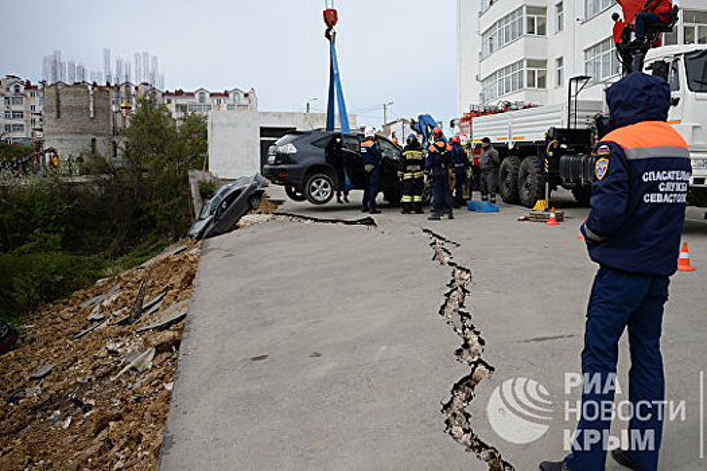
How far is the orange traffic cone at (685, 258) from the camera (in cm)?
698.0
